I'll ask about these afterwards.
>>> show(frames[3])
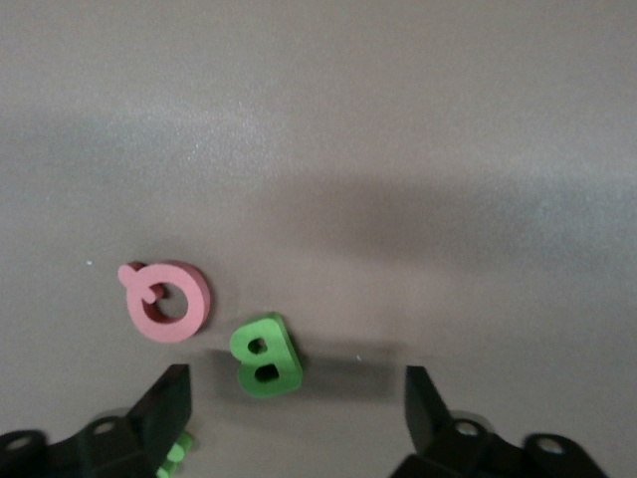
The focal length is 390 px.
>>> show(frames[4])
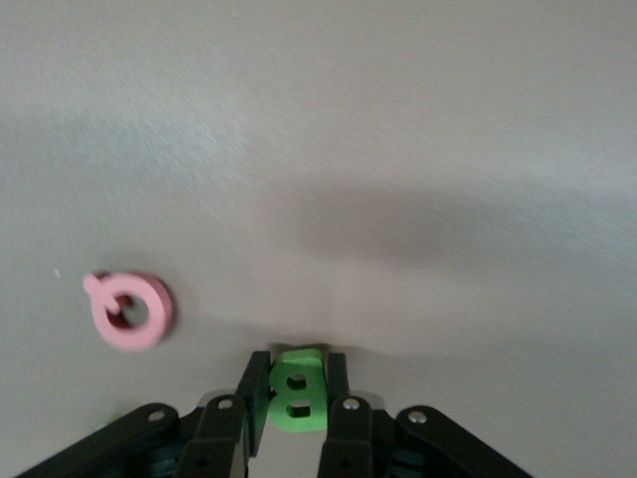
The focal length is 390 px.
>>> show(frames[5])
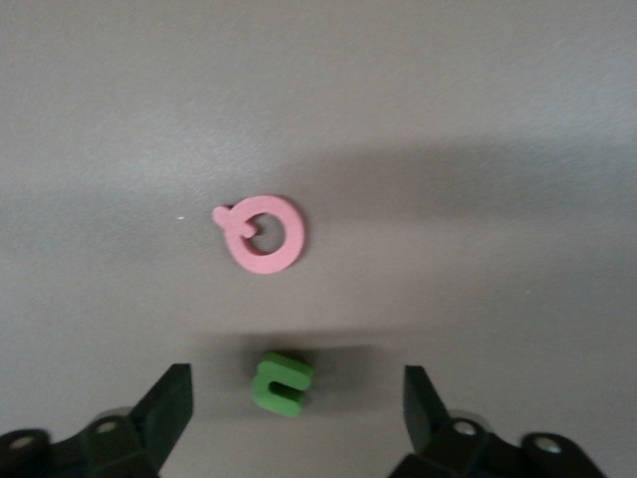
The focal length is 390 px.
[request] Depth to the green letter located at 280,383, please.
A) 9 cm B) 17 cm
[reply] B
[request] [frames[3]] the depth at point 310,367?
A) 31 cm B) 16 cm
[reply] B
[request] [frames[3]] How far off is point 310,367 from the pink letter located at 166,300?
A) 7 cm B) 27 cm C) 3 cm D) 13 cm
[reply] A
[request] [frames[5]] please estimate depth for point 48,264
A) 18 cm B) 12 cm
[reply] A
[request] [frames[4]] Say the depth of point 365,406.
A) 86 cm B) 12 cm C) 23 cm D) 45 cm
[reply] B
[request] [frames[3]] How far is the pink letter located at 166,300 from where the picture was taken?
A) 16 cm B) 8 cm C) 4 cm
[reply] A
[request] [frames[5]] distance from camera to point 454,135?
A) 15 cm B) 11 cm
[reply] A
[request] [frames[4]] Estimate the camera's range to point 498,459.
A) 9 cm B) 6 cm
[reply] A
